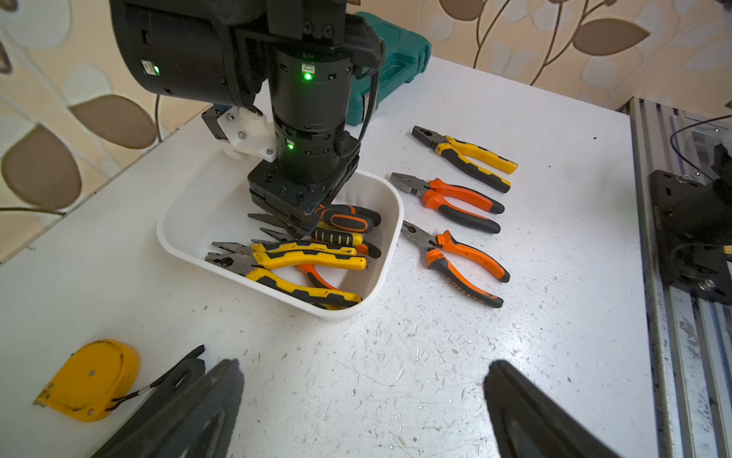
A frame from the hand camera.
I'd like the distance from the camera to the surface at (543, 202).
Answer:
Depth: 37.6 cm.
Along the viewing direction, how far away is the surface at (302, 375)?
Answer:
Looks like 25.5 cm.
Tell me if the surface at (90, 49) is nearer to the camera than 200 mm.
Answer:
no
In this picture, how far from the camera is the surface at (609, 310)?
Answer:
It's about 29.9 cm away.
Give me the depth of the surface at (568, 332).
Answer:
The surface at (568, 332) sits about 28.5 cm away.
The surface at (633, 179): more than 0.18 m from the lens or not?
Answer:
yes
